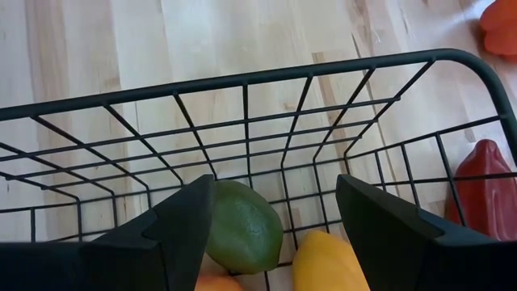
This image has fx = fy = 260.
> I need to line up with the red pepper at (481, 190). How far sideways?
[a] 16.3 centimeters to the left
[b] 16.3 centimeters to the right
[b] 16.3 centimeters to the right
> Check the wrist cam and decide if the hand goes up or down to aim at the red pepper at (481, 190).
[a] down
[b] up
[a] down
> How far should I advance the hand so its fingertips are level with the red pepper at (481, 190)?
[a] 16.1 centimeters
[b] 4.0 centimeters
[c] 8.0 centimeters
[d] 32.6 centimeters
[c] 8.0 centimeters
